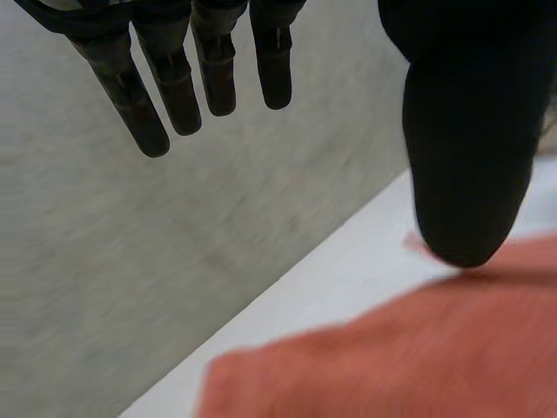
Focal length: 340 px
**Camera-to-spot at column 180, row 219 range?**
approx. 603 millimetres

**Check whether the distance from the camera to the spot at column 186, row 374 is below 1000 millimetres.**
yes

**what is distance of the spot at column 385, row 100 to the camera**
approx. 886 millimetres

**In this picture, how far from the camera is the spot at column 298, row 141?**
approx. 741 millimetres

**300 millimetres: is the spot at column 178, row 358 farther than that from the camera?**
yes

**depth of the spot at column 113, row 403**
approx. 520 millimetres

**What's the camera depth reading for the spot at column 288, row 248?**
approx. 699 millimetres

**Can you estimate how far the spot at column 186, row 374 is from the spot at column 298, row 141?**
approx. 494 millimetres

